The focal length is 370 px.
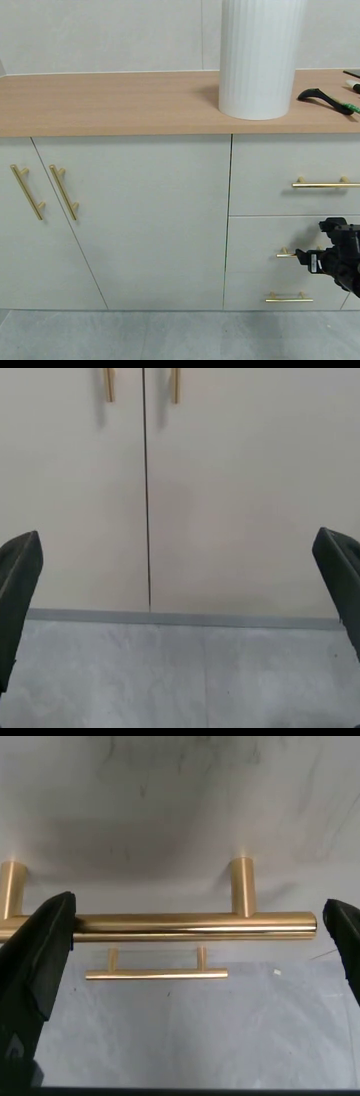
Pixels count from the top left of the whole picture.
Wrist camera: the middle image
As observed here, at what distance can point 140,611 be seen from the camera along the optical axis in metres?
0.77

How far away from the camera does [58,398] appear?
0.48 metres

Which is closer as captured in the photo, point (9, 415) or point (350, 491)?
point (9, 415)

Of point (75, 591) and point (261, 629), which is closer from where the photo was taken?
point (75, 591)

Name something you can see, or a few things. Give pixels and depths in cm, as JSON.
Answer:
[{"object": "closed doors", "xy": [268, 475], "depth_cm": 56.4}, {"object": "floor", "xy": [154, 691], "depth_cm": 76.4}]

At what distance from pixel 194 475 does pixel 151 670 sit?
45.1cm

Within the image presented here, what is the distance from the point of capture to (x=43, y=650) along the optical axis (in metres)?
0.82

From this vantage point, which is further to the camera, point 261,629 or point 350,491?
point 261,629

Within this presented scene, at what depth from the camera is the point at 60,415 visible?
1.614 ft

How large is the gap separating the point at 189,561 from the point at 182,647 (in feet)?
0.86

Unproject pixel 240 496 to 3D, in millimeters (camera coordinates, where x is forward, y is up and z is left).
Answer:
(587, 79, -89)

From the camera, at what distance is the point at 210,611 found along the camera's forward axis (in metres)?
0.77

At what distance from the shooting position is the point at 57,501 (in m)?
0.58

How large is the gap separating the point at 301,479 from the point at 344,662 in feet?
1.57

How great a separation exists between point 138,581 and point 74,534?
0.16m

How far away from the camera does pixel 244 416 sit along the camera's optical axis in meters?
0.50

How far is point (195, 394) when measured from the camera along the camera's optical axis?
0.48 meters

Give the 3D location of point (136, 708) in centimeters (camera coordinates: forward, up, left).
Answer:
(73.6, -32.4, 8.9)
